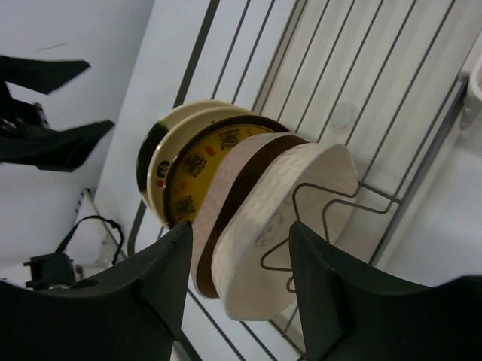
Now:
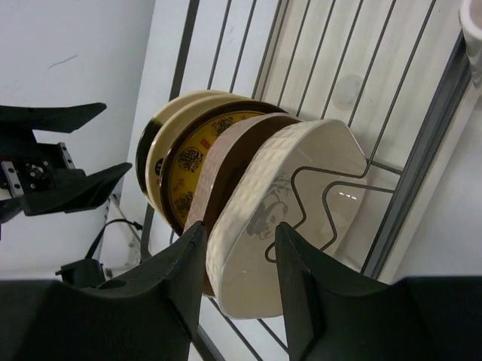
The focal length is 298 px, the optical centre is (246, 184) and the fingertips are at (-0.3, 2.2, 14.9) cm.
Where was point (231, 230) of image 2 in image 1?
[244, 237]
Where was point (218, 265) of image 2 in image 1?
[227, 269]
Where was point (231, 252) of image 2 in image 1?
[243, 257]
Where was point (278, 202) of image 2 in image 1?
[276, 213]
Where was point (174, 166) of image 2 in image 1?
[178, 170]
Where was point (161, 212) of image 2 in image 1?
[159, 213]
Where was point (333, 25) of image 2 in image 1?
[336, 57]
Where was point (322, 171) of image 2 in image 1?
[320, 188]
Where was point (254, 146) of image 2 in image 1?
[267, 160]
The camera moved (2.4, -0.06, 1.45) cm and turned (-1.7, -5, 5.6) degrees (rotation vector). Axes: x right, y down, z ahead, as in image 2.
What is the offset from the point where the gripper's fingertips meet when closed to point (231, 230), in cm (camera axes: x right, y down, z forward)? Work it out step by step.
Match in image 1: (244, 237)
Lens distortion: small
Corrected for the turn = (244, 237) rotated by (1.7, 5, -5.6) degrees = (275, 227)
Parallax in x = 275 - 231 = 44 px
Pixels from centre = 275 - 246 = 29 px
Depth = (focal length · move right - pixels from centre · move ahead) / parallax = (298 · 2.4 - 29 · 1.45) / 44 = (715.2 - 42.05) / 44 = 673.15 / 44 = 15.3 cm
Right of the camera = (x - centre x) · depth / focal length = (231 - 246) · 15.3 / 298 = -0.8 cm
Down from the camera = (y - centre y) · depth / focal length = (230 - 184) · 15.3 / 298 = 2.4 cm
From the fingertips = (right, down, depth) - fingertips = (-0.8, 2.4, 15.3) - (-0.3, 2.2, 14.9) = (-0.5, 0.2, 0.4) cm
Would the fingertips close on that exact spot? yes
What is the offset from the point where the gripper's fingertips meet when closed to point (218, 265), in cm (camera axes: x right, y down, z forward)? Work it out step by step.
Match in image 1: (227, 269)
Lens distortion: small
Corrected for the turn = (227, 269) rotated by (1.7, 5, -5.6) degrees = (261, 260)
Parallax in x = 261 - 218 = 43 px
Pixels from centre = 261 - 246 = 15 px
Depth = (focal length · move right - pixels from centre · move ahead) / parallax = (298 · 2.4 - 15 · 1.45) / 43 = (715.2 - 21.75) / 43 = 693.45 / 43 = 16.1 cm
Right of the camera = (x - centre x) · depth / focal length = (218 - 246) · 16.1 / 298 = -1.5 cm
Down from the camera = (y - centre y) · depth / focal length = (265 - 184) · 16.1 / 298 = 4.4 cm
From the fingertips = (right, down, depth) - fingertips = (-1.5, 4.4, 16.1) - (-0.3, 2.2, 14.9) = (-1.2, 2.2, 1.2) cm
Would the fingertips close on that exact spot? no
